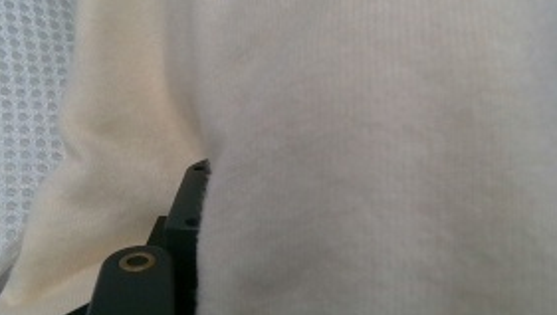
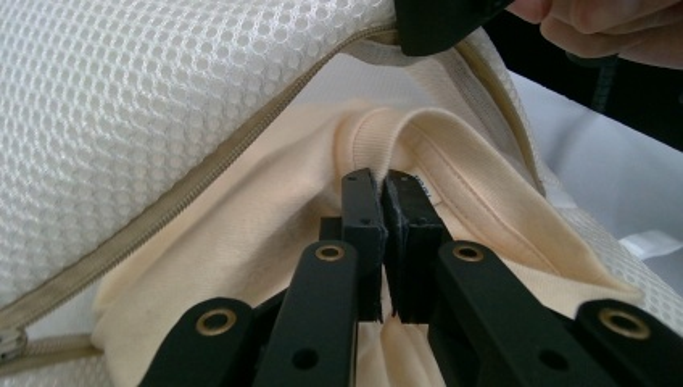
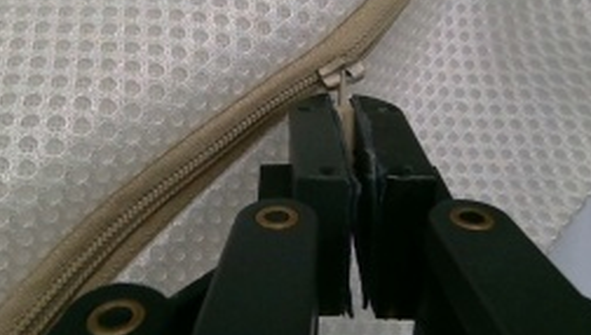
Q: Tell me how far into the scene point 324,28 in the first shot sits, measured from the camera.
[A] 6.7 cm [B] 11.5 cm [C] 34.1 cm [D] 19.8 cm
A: A
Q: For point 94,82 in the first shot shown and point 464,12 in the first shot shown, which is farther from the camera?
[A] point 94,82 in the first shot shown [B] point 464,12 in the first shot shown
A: A
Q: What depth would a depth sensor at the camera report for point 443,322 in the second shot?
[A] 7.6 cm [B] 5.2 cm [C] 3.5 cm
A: A
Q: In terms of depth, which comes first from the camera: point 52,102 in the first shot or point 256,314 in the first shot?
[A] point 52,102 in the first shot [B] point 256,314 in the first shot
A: B
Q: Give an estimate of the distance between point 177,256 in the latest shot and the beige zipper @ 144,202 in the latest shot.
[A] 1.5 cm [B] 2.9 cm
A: A
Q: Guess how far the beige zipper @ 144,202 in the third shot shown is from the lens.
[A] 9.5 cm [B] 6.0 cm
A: A
